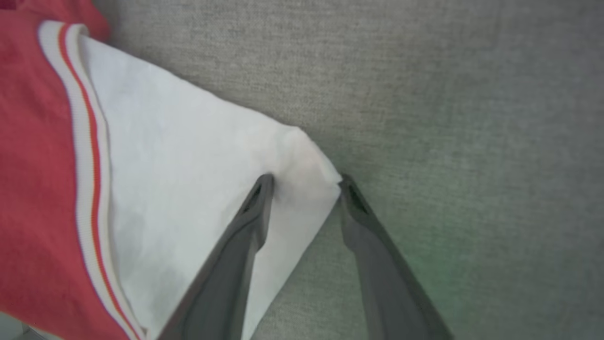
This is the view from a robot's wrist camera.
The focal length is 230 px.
### So how far away from us is pixel (499,46) in this picture? Answer in a sentence.
I'd estimate 7.4 cm.

### Work out how far pixel (540,160) is from the camera's viewpoint. Tell me briefly.
Looks like 7.7 cm.

### What distance is there between pixel (530,302) and pixel (344,325)? Tell me briefly.
Estimated: 7.8 cm.

### Depth to pixel (280,81), please. Tell me briefly.
Close to 9.0 cm.

### Please identify which of pixel (318,61) and pixel (344,325) is nearest the camera. Tell me briefly.
Pixel (318,61).

### Tell me the distance from the camera to pixel (179,45). Tell me briefly.
Roughly 9.6 cm.

### Estimate, in the real 3D scene, the distance from pixel (540,160) to pixel (280,81). Tell me briefly.
About 9.8 cm.

